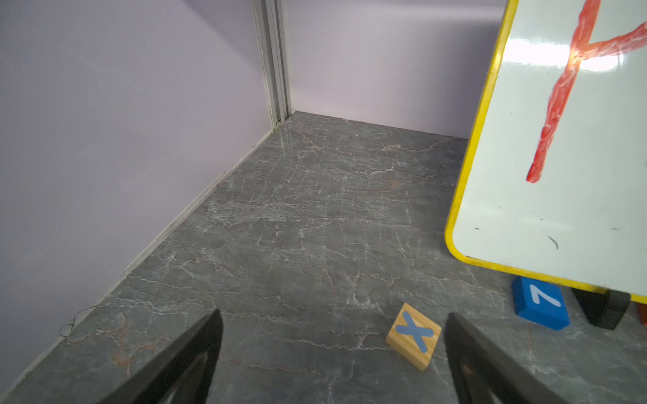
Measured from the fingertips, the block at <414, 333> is 4.2 in away.
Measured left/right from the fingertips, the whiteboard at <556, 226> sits 7.2 in to the right.
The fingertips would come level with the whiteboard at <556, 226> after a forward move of 3.5 in.
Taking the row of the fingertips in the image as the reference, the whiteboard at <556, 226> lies above it.
